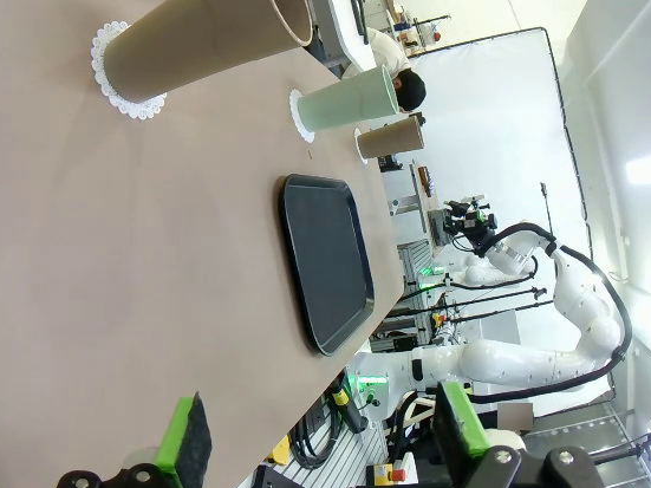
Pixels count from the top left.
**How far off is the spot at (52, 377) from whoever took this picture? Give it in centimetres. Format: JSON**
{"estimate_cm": 21.2}

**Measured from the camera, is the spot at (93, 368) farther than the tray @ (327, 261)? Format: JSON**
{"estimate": false}

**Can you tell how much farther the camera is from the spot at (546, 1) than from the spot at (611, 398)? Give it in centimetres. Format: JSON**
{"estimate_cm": 51.5}

